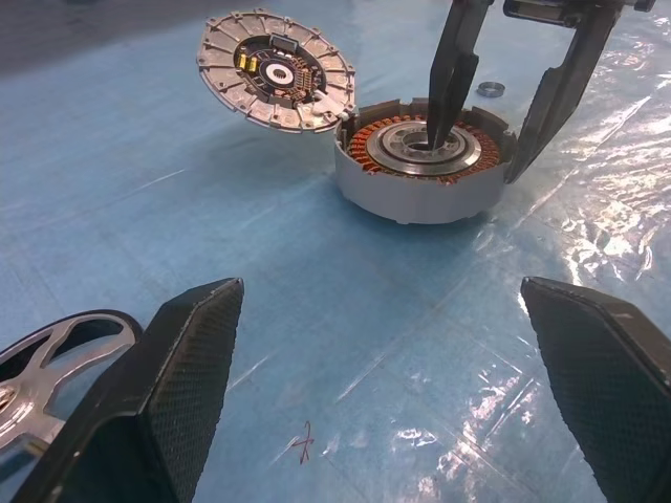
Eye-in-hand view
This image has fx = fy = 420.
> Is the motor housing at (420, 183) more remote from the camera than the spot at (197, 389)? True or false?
true
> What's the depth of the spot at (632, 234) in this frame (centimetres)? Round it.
about 21 cm
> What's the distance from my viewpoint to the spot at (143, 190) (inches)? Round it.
about 10 in
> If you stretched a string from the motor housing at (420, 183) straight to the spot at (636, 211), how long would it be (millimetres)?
about 131 mm
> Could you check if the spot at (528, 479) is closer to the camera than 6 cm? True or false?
false
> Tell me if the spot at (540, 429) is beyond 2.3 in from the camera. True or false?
true
